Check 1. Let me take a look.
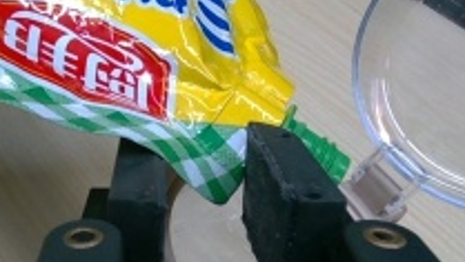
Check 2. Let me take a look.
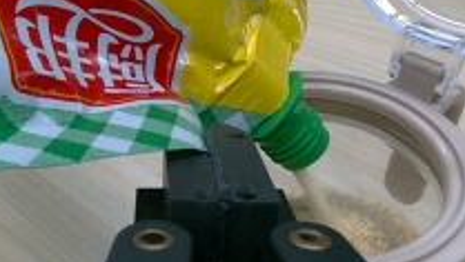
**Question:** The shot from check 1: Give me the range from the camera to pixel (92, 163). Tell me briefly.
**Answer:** The z-distance from the camera to pixel (92, 163) is 0.252 m.

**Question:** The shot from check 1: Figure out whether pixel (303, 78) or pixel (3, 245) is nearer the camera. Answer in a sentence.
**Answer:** Of pixel (3, 245) and pixel (303, 78), the one in front from the camera's view is pixel (3, 245).

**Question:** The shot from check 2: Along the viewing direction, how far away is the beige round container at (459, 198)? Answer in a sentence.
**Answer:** From where the picture was taken, the beige round container at (459, 198) is about 0.124 m away.

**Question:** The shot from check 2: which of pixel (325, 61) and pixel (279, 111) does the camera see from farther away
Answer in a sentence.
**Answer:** Of pixel (325, 61) and pixel (279, 111), the more distant from the viewpoint is pixel (325, 61).

